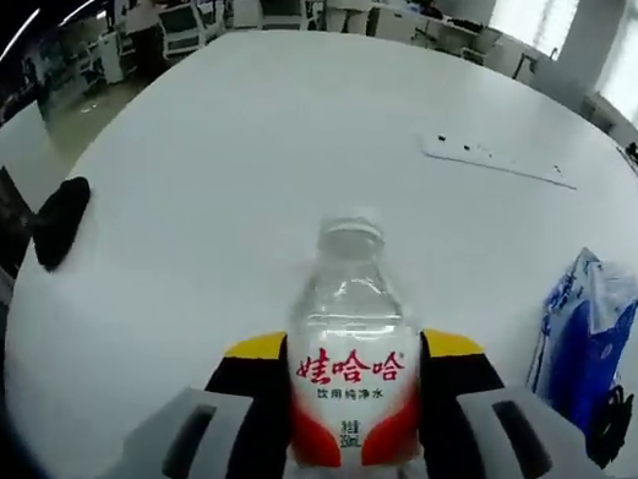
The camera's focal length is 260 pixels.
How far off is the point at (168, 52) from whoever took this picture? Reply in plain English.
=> Roughly 1.59 metres from the viewpoint.
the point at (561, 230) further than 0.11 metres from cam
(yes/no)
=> Yes
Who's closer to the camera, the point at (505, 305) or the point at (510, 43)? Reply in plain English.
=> That's the point at (505, 305).
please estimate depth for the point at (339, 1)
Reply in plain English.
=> Around 1.53 metres.
